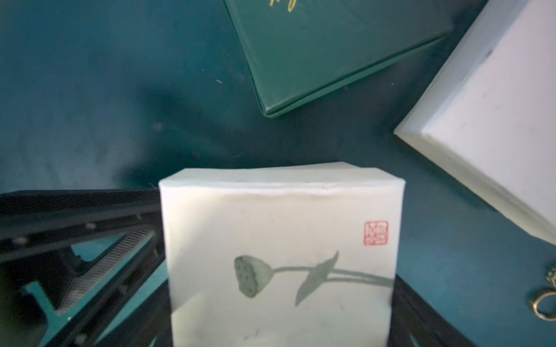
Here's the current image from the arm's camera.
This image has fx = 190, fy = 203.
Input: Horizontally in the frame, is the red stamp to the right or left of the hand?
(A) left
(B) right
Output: (B)
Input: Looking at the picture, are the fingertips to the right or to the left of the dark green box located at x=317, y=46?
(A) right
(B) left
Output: (B)
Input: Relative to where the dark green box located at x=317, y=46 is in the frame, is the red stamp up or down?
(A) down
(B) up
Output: (A)
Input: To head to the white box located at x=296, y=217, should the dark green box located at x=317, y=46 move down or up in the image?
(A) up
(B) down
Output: (B)
